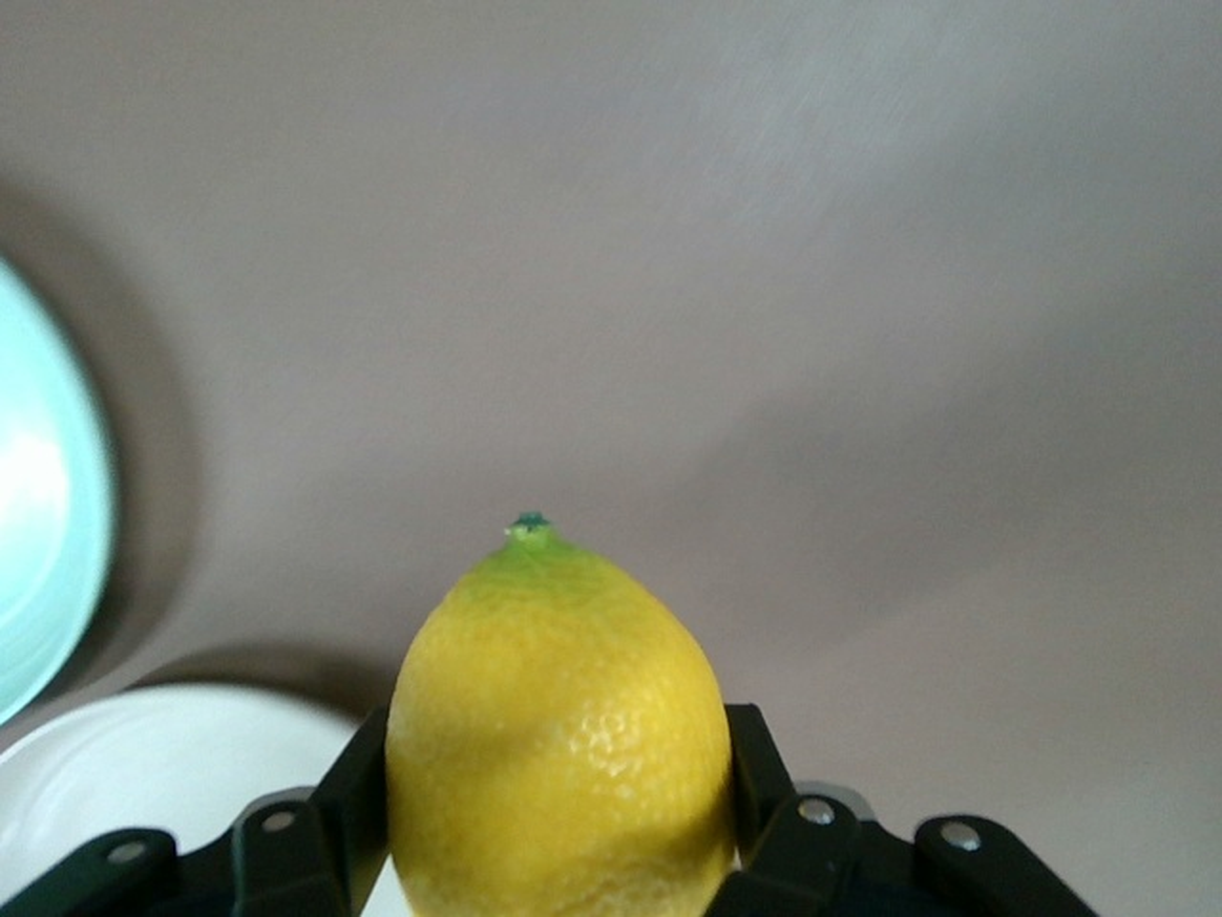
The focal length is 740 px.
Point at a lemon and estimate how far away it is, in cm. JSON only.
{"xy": [558, 736], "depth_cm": 10.7}
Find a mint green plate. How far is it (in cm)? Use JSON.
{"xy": [65, 591], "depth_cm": 22.4}
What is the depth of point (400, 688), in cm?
12.5
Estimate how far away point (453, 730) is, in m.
0.11
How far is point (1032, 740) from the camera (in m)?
0.24
